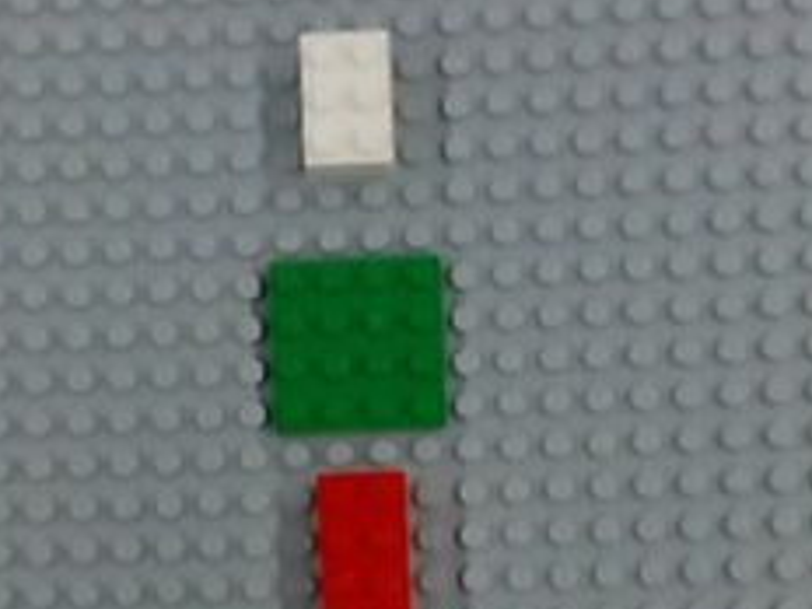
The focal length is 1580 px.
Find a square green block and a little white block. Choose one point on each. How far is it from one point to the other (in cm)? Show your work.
Square green block: pixel (358, 348), depth ≈ 28.6 cm
Little white block: pixel (348, 99), depth ≈ 28.4 cm
Offset across the image ≈ 4.4 cm
Depth offset = 28.6 − 28.4 = 0.2 cm
Distance = √(offset across the image² + depth offset²) = √(4.4² + 0.2²) = 4.4 cm
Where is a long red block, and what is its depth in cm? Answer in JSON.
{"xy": [365, 607], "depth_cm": 27.7}
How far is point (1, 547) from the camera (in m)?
0.289
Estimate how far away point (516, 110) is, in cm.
29.1
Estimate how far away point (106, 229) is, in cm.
29.3
